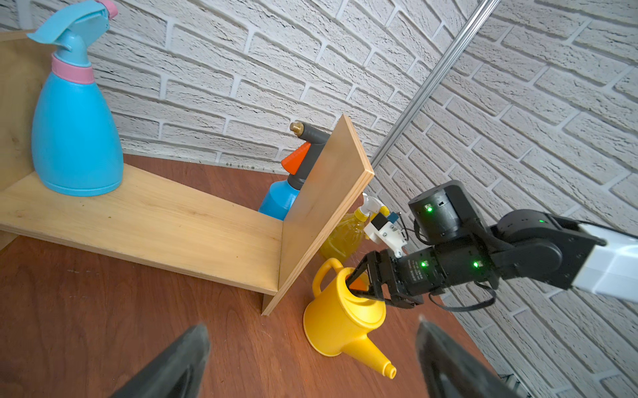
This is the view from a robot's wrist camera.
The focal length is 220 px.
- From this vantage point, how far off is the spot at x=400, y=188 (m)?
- About 0.834 m.
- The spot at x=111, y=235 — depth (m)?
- About 0.278 m.
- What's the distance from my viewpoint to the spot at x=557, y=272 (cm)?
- About 22.3 cm.
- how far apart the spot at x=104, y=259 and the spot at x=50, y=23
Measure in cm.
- About 26.6 cm.
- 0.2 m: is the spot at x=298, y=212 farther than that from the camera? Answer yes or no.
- Yes.
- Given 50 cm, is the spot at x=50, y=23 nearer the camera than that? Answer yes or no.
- Yes.
